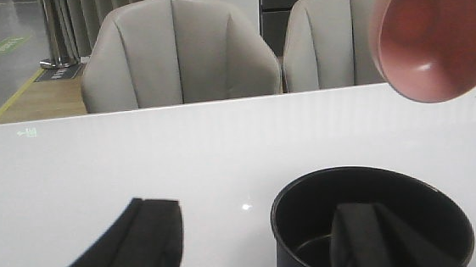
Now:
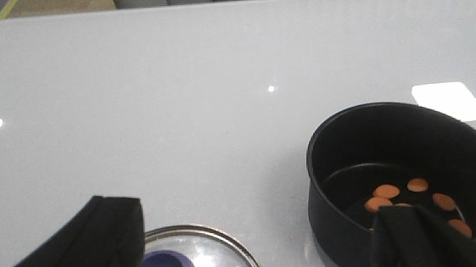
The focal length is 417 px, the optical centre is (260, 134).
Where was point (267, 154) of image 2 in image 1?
[235, 231]
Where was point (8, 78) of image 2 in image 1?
out of view
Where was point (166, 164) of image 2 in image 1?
hidden
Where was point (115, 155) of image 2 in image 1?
[78, 242]
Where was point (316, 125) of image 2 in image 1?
hidden
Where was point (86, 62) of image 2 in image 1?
[55, 159]
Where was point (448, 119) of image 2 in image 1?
[401, 178]
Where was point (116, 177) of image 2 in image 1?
hidden
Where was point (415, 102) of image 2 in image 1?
hidden
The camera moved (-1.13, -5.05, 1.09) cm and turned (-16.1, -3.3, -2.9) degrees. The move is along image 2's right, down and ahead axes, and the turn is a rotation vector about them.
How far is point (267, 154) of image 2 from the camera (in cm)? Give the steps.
Match in image 1: (235, 231)
Lens distortion: small
Without the rotation = (235, 231) rotated by (16.1, 3.3, 2.9) degrees = (258, 111)
Parallax in y = 111 - 154 = -43 px
Pixels from centre = 111 - 134 = -23 px
Depth = (focal length * move down - pixels from centre * move ahead) / parallax = (417 * (-5.05) - (-23) * 1.09) / (-43) = (-2105.85 - (-25.07)) / (-43) = -2080.78 / (-43) = 48.4 cm
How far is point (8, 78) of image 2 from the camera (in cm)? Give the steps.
Match in image 1: out of view, so can't triangulate
Depth ≈ 61.8 cm
